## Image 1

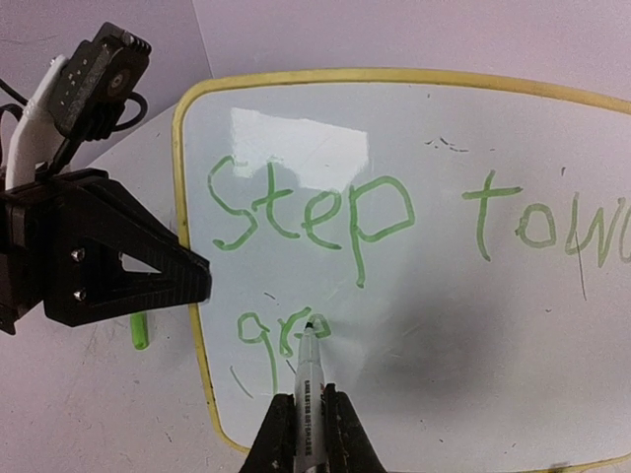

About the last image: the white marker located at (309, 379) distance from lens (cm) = 10.5
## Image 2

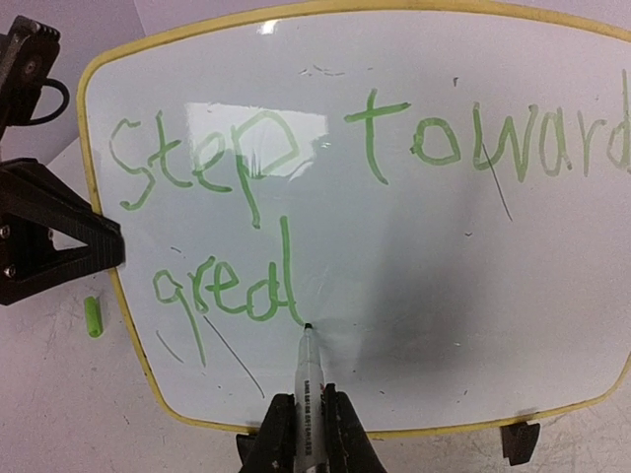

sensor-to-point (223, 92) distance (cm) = 11.9
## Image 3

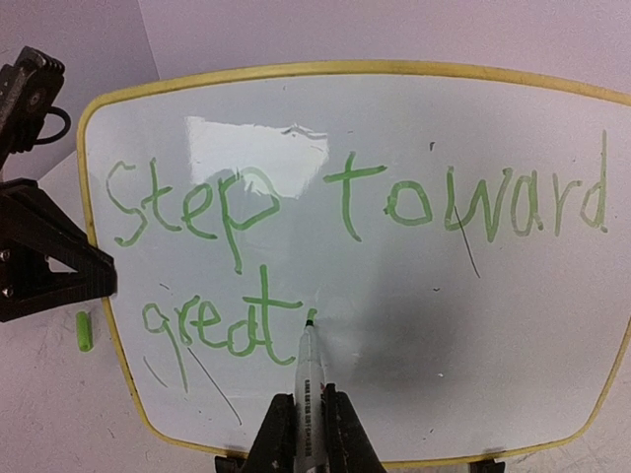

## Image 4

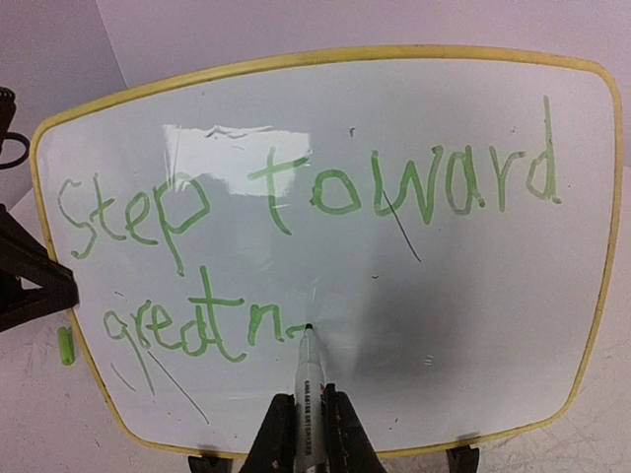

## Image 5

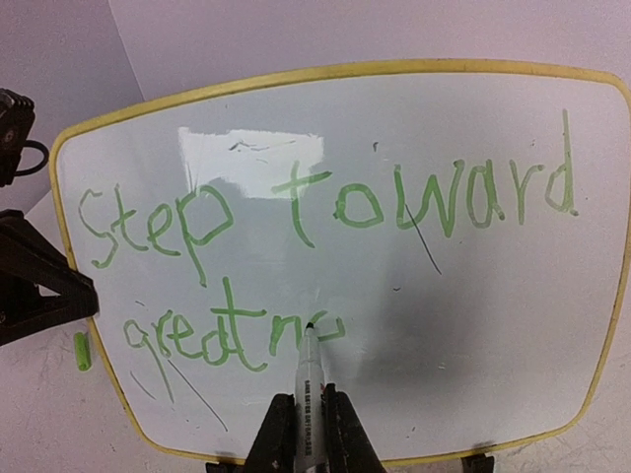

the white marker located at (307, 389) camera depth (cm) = 9.6
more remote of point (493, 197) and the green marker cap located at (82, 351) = green marker cap located at (82, 351)
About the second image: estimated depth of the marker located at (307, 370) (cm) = 10.9
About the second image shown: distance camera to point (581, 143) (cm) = 10.5
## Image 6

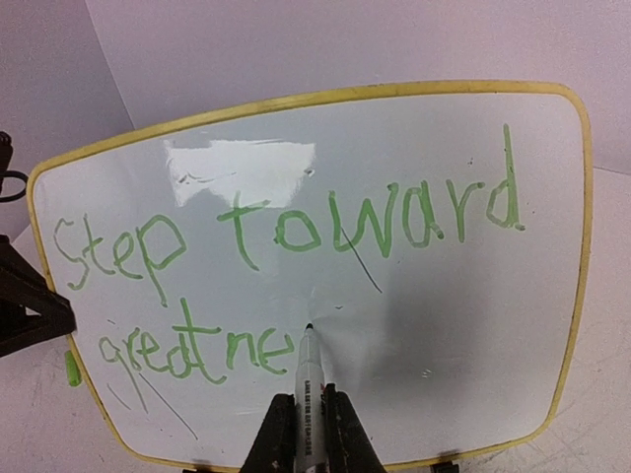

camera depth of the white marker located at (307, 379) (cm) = 10.3
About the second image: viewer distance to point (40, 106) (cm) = 48.1
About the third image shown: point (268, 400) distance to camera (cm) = 16.3
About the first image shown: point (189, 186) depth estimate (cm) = 14.2
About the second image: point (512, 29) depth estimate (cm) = 9.5
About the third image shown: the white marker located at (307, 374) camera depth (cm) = 10.6
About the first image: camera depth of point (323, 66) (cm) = 57.4
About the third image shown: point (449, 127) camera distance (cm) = 11.7
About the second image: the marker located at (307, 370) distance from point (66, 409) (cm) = 25.6
